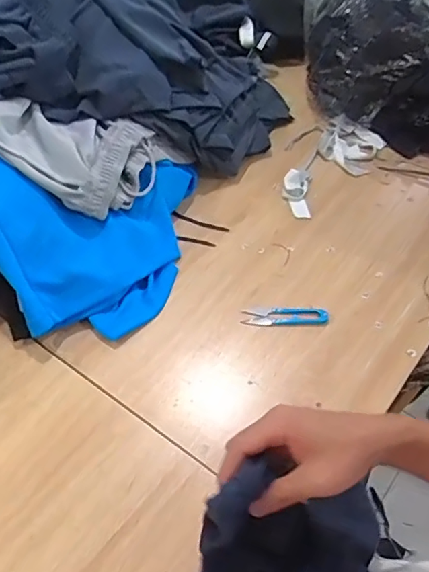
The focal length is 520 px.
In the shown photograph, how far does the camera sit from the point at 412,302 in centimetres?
74.4

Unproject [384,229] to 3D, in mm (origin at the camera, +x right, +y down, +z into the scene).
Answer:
(276, -90, 845)

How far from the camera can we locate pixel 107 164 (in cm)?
76.8

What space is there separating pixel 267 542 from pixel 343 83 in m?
0.801

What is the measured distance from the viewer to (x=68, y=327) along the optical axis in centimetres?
73.2

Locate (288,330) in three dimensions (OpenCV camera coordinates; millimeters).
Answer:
(104, 63, 724)

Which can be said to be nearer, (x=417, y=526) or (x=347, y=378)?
(x=347, y=378)

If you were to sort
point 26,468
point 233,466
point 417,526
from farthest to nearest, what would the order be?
point 417,526 → point 26,468 → point 233,466

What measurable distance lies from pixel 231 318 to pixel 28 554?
383 mm

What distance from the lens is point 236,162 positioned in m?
0.919

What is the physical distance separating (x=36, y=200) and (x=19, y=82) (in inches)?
6.93

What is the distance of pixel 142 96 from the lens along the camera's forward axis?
819 millimetres

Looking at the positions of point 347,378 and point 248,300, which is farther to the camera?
point 248,300

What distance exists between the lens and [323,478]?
0.418 meters

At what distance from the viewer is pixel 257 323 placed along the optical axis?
2.411ft

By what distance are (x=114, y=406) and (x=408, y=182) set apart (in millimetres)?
614

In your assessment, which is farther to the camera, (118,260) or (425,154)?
(425,154)

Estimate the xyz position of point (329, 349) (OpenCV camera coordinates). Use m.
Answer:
(0.158, 0.087, 0.703)

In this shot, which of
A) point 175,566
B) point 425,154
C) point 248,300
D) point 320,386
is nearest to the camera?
point 175,566

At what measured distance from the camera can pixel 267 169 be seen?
940 millimetres

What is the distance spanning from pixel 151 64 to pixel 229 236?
11.29 inches

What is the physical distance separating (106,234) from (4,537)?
1.350ft

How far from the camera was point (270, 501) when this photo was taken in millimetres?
425
